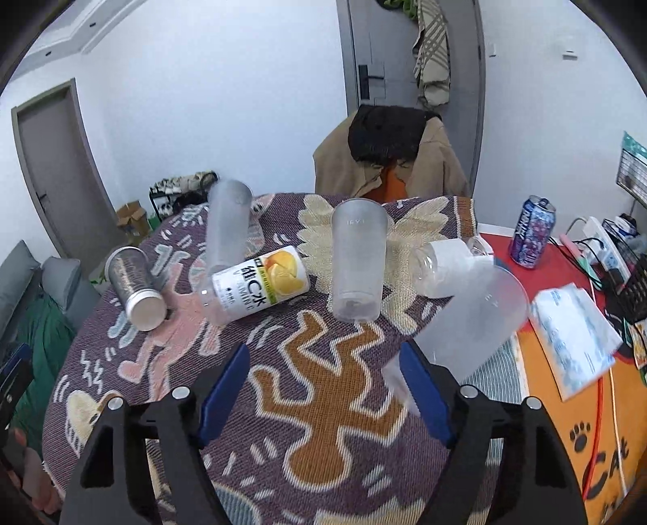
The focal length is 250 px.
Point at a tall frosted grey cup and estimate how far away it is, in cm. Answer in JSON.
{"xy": [360, 223], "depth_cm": 31.2}
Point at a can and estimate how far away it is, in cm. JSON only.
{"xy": [129, 274], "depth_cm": 28.4}
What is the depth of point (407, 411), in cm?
19.9
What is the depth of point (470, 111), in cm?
110.9
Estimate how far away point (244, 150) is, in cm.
155.9
